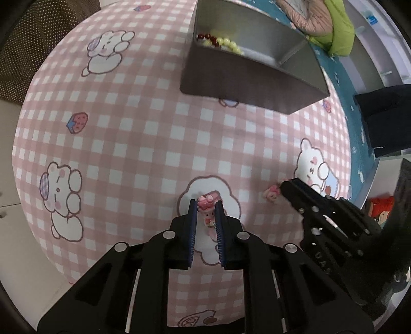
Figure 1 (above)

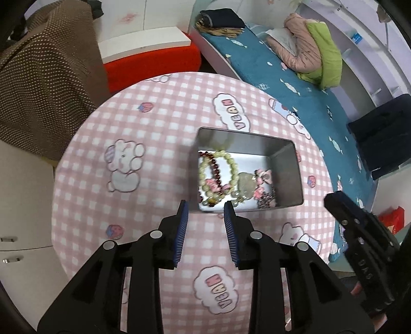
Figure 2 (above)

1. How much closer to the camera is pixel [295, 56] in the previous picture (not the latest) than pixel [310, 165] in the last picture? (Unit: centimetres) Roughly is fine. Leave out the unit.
14
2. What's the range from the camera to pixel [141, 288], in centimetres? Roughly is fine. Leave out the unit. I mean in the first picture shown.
4
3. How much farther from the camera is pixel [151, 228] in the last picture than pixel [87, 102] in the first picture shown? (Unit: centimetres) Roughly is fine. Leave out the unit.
7
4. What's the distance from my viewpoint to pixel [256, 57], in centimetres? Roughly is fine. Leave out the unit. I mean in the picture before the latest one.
17
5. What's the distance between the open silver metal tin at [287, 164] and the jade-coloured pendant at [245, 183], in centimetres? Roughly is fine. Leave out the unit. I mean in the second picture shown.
7
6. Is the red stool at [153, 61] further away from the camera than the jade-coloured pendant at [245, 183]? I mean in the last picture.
Yes
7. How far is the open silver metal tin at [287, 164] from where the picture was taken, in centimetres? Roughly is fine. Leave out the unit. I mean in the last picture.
22
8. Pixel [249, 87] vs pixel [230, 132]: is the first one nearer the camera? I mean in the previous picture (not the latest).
Yes
